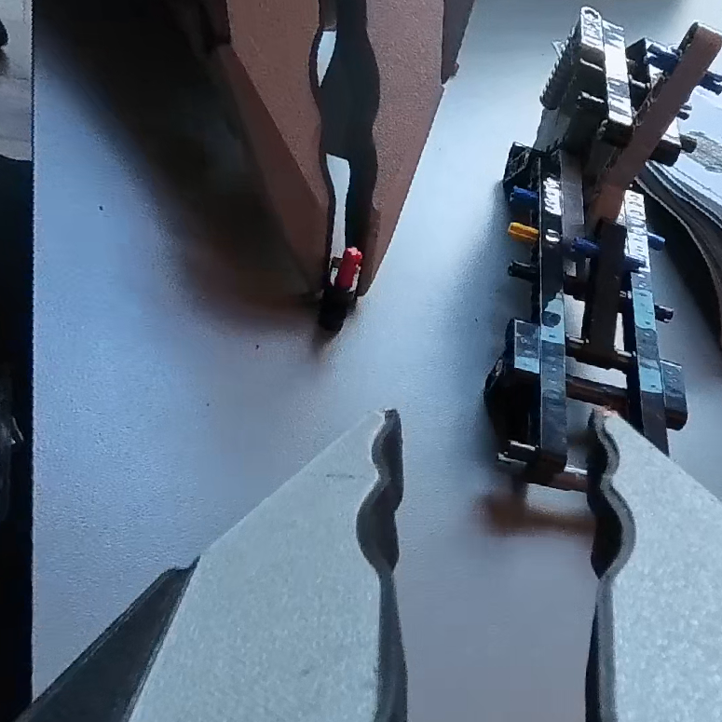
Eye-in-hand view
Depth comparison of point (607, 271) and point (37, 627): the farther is point (607, 271).
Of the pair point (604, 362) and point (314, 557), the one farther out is point (604, 362).
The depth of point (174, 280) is 227 millimetres.
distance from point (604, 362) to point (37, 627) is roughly 158 millimetres
